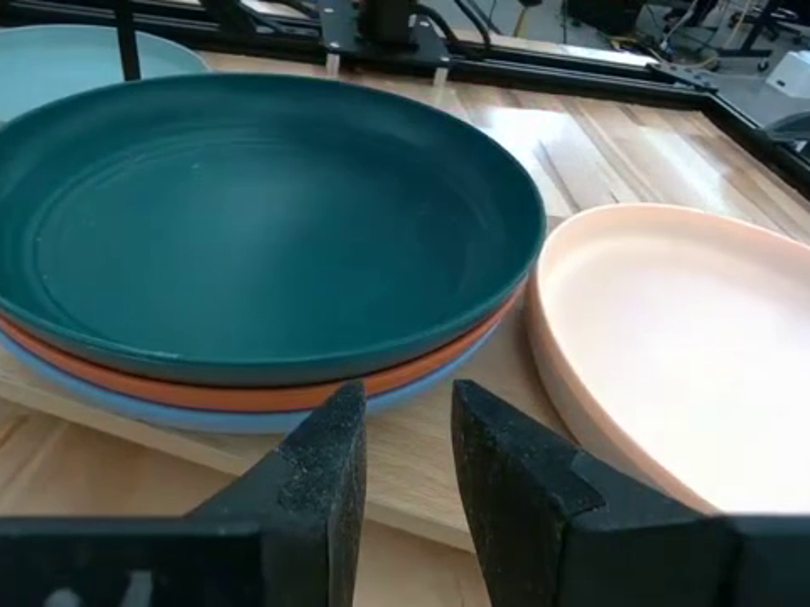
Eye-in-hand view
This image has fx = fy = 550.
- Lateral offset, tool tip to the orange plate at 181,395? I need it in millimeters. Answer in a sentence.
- The left/right gap between the gripper fingers and the orange plate at 181,395 measures 55 mm left.
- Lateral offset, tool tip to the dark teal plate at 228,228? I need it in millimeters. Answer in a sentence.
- The left/right gap between the gripper fingers and the dark teal plate at 228,228 measures 68 mm left.
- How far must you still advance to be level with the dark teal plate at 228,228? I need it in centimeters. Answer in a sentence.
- The forward distance from the fingertips along the approach axis to the dark teal plate at 228,228 is 13.2 cm.
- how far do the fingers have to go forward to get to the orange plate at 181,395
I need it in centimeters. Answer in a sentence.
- The approach depth from the fingertips to the orange plate at 181,395 is about 2.0 cm.
